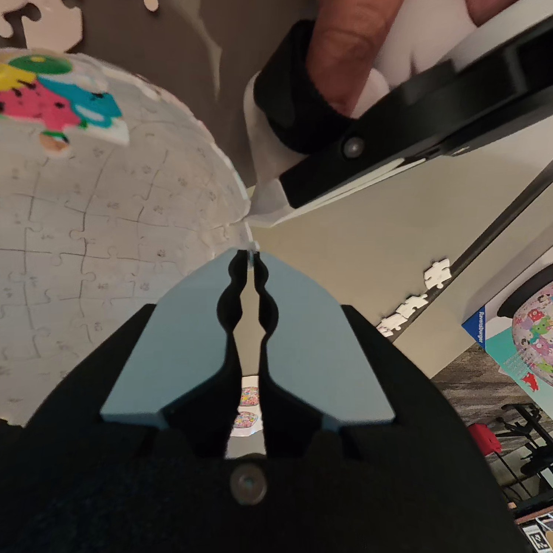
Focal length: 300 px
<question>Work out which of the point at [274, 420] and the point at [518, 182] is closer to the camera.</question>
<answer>point at [274, 420]</answer>
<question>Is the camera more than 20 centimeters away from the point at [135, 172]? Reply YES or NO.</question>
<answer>NO</answer>
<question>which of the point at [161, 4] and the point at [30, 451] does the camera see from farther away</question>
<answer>point at [161, 4]</answer>
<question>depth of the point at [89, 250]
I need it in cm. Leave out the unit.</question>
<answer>11</answer>
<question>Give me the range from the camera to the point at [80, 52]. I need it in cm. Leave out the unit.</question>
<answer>12</answer>
